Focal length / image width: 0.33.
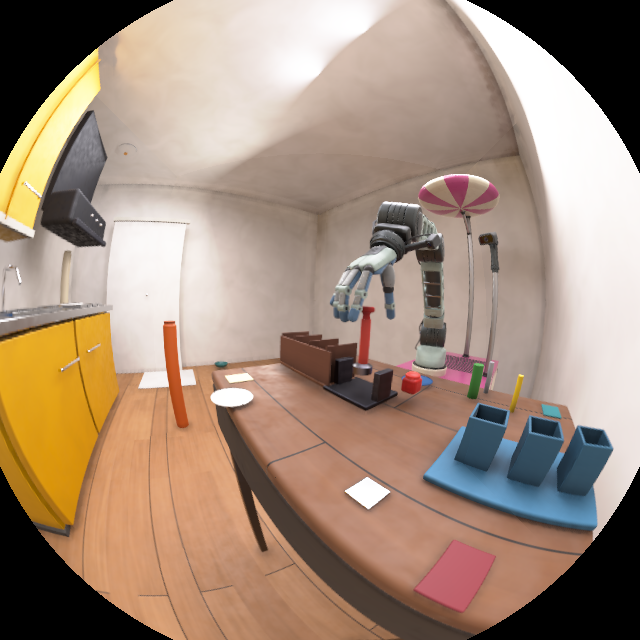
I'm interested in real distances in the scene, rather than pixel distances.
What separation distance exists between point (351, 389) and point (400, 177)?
2784 mm

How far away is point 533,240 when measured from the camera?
110.6 centimetres

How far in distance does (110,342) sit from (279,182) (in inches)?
109.29

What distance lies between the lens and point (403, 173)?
2.015 meters

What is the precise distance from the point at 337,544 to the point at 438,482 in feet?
0.318

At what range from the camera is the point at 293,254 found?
343.8cm

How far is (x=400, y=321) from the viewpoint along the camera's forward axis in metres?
2.392

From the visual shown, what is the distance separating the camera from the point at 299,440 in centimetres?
20.4

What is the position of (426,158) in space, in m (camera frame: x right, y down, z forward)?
(1.152, -1.747, 1.619)

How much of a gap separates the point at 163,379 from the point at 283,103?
3025 mm

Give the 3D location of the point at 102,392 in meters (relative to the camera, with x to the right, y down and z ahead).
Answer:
(-1.684, 0.561, 0.945)

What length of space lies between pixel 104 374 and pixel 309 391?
191.2 centimetres

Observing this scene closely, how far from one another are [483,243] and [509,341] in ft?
4.035

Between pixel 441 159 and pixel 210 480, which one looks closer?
pixel 210 480

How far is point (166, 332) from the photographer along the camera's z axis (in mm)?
1137

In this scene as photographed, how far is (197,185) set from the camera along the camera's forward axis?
224.5 cm

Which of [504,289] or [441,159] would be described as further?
[441,159]

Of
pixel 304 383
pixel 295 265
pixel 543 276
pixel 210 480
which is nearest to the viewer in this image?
pixel 304 383

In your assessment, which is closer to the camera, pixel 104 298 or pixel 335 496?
pixel 335 496

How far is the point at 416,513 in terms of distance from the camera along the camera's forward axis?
98mm

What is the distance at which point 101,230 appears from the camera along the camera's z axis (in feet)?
3.481

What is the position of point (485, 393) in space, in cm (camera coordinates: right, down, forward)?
(30.8, 13.7, 29.3)

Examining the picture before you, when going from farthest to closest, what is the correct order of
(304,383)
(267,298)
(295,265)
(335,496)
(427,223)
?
(295,265) > (267,298) > (427,223) > (304,383) > (335,496)
